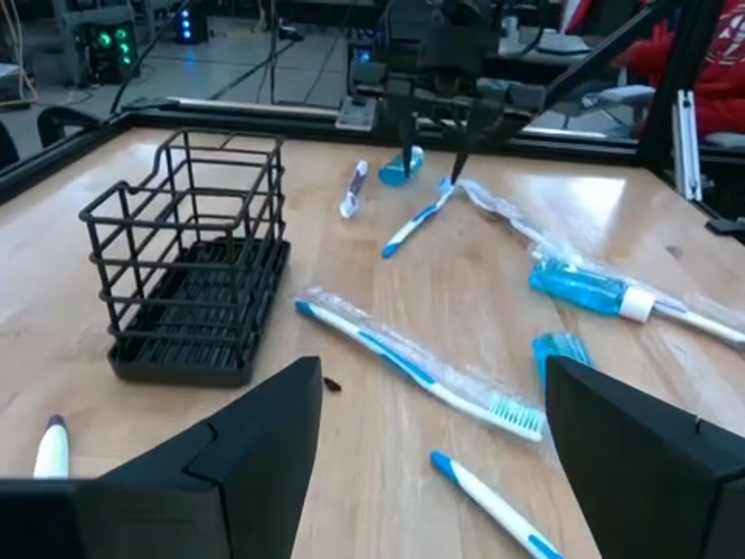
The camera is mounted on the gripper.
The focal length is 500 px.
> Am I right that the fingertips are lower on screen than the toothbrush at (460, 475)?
No
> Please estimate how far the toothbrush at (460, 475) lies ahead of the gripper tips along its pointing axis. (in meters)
0.098 metres
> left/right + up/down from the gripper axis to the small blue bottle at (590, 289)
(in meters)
Right by 0.145 metres, down by 0.077 metres
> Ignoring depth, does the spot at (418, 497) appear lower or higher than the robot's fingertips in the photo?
Lower
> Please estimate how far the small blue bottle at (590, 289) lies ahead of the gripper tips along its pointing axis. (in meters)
0.258 metres
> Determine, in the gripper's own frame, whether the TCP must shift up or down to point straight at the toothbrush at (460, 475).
Down
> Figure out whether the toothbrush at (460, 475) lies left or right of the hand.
Right
